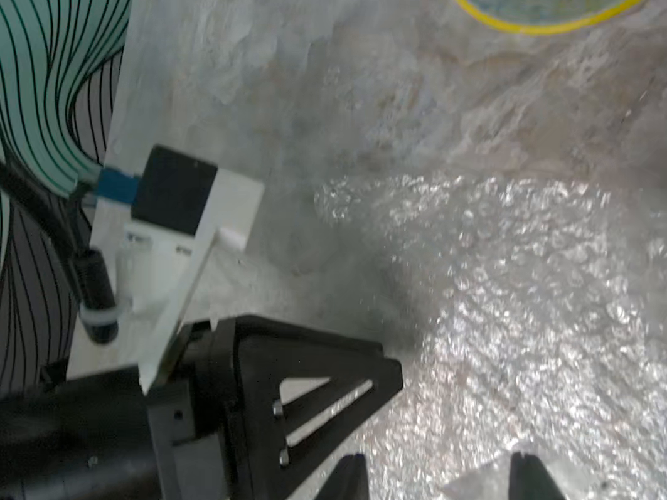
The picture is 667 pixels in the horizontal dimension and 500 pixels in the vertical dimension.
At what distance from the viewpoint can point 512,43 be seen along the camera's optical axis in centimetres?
19.2

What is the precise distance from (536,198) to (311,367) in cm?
12.9

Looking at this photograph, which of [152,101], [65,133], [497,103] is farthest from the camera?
[65,133]

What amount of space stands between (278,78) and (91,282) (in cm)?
18.5

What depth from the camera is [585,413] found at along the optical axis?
170 mm

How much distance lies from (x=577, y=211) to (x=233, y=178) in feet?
0.51

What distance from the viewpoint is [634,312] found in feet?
0.51

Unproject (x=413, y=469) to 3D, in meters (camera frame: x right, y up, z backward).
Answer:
(0.046, -0.114, -0.233)

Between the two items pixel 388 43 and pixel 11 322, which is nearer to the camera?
pixel 388 43

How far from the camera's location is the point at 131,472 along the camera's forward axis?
0.18 m

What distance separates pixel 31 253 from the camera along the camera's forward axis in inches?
22.50

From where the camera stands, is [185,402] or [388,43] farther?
[388,43]

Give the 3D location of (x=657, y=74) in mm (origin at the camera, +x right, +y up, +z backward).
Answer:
(134, 68, -149)

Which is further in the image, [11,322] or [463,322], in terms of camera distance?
[11,322]

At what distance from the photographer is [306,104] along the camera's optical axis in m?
0.29

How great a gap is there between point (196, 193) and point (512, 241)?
145mm

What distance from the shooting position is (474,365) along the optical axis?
20.6 cm

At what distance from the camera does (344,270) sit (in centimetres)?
26.5

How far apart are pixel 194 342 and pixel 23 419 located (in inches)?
2.36

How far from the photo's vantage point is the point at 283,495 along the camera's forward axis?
182 mm

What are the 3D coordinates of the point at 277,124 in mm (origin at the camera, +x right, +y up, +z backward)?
(-36, 84, -315)

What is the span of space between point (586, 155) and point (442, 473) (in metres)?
0.17

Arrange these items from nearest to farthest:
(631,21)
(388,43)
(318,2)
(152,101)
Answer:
1. (631,21)
2. (388,43)
3. (318,2)
4. (152,101)
